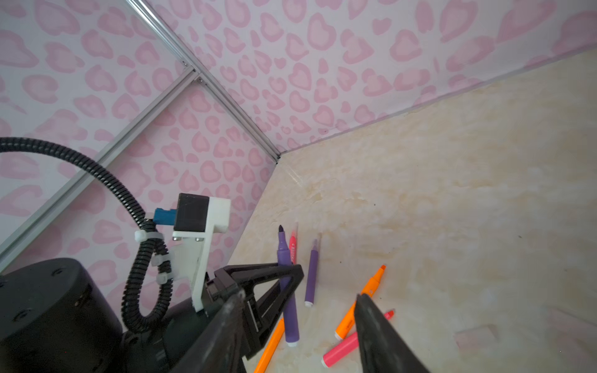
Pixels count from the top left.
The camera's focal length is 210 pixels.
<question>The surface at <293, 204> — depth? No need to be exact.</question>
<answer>About 591 millimeters from the camera.</answer>
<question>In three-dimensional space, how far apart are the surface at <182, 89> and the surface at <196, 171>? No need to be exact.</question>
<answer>Roughly 236 millimeters.</answer>
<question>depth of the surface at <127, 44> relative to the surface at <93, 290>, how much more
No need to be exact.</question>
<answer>443 millimeters more distance.</answer>
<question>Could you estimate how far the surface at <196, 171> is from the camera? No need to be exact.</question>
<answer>677 millimeters or so.</answer>
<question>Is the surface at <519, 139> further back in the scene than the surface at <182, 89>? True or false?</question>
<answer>False.</answer>
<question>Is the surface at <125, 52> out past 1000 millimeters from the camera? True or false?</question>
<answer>False.</answer>
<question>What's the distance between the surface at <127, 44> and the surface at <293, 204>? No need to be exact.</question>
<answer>Straight line: 617 millimeters.</answer>
